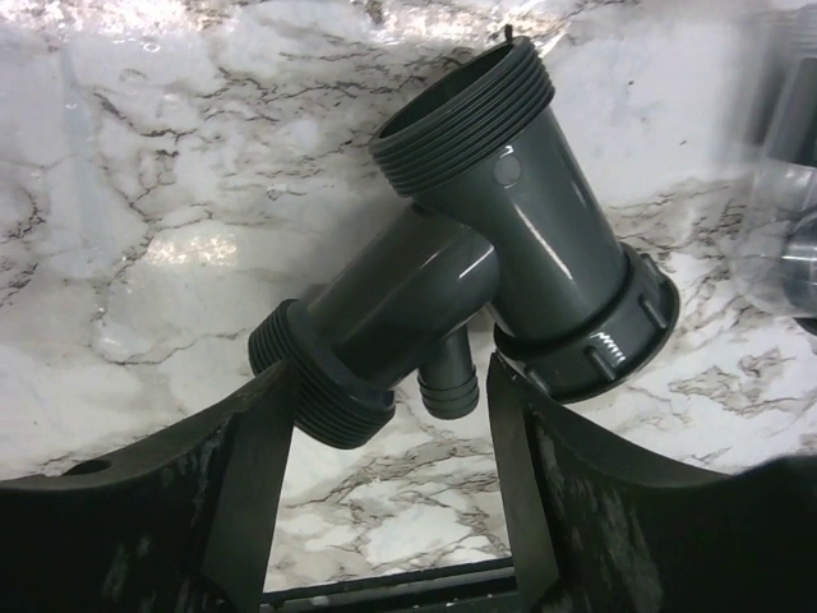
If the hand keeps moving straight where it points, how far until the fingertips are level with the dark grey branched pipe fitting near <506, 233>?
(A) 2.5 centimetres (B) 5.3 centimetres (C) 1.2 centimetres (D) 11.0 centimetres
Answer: A
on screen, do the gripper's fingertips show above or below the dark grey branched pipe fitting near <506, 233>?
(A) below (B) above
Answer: A
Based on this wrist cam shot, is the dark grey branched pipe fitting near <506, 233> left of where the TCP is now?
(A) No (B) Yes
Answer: A
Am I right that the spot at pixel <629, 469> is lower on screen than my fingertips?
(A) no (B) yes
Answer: B
